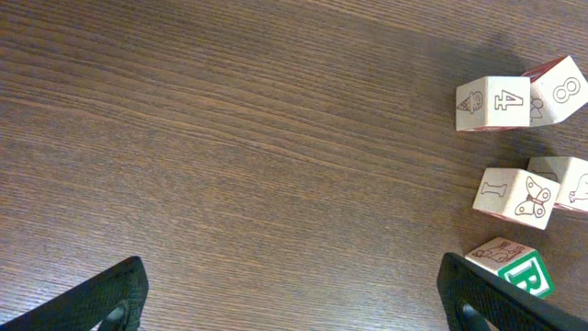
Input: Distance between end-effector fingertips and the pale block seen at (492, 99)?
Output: 16.3 centimeters
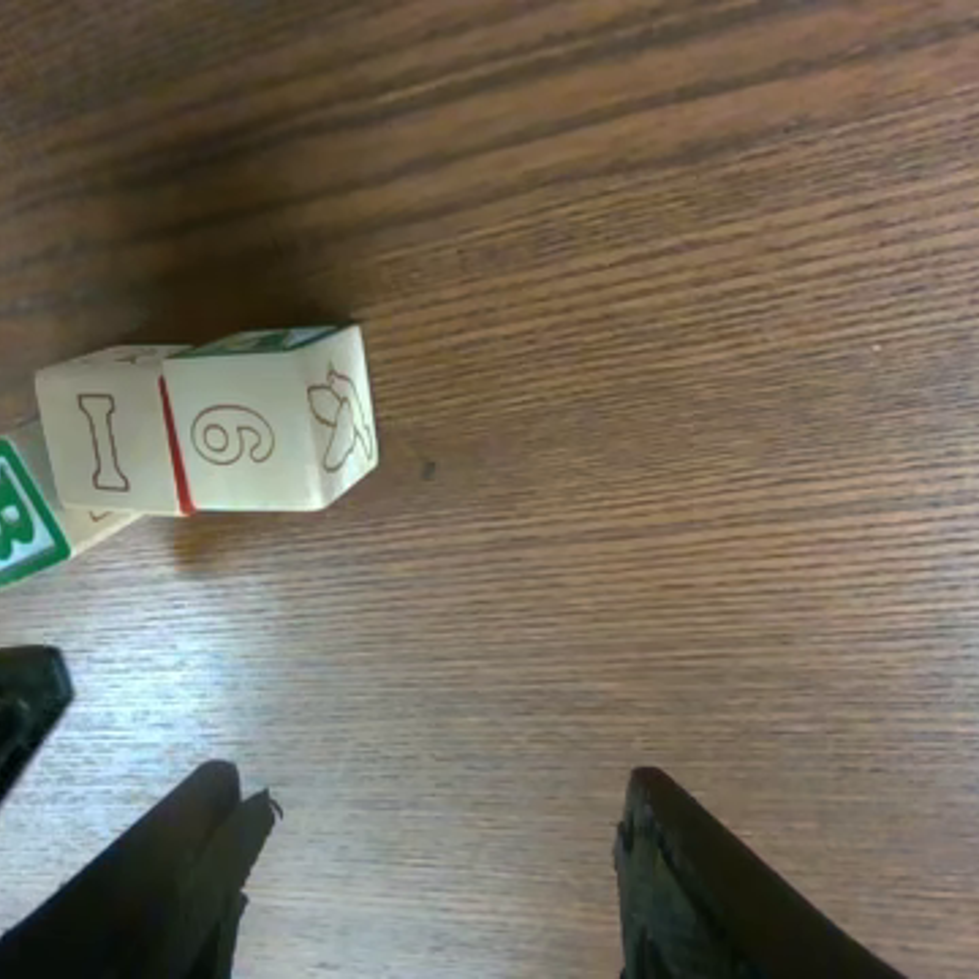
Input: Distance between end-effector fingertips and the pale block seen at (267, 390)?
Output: 8.8 centimeters
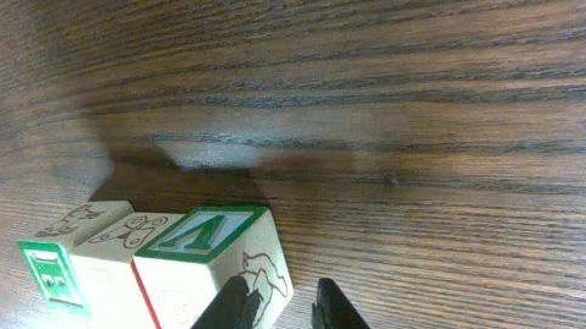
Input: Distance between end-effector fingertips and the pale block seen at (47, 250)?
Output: 8.5 centimeters
